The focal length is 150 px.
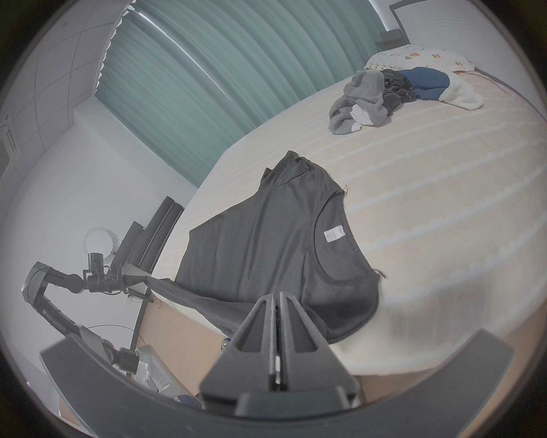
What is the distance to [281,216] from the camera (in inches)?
12.99

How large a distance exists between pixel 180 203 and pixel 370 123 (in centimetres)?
277.4

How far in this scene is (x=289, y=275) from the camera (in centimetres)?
23.1

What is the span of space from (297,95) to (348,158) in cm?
137.7

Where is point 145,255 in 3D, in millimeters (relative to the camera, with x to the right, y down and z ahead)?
(-1823, 508, 1660)

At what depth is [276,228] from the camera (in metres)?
0.317

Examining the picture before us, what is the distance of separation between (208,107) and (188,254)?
174.4cm

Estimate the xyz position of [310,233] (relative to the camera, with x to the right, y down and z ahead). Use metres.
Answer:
(0.066, 0.025, 0.256)

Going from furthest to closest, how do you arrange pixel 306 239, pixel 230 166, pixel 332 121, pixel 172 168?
1. pixel 172 168
2. pixel 230 166
3. pixel 332 121
4. pixel 306 239

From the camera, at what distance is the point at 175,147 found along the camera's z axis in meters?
1.912

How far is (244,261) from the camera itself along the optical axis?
1.029 ft

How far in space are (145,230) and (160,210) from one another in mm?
406

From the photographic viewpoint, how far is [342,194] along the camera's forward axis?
263 millimetres

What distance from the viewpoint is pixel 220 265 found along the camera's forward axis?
0.361m

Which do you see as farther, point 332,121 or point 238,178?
point 238,178

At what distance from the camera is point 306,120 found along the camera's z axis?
611 mm

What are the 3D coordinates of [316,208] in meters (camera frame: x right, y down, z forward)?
(0.083, -0.020, 0.280)

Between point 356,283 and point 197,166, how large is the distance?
102.77 inches

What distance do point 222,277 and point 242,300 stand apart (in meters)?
0.094

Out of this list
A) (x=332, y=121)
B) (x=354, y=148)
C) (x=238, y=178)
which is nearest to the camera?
(x=354, y=148)

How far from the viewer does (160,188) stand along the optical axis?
2.041 metres

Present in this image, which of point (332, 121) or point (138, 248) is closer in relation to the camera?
point (332, 121)

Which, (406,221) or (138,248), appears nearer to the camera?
(406,221)
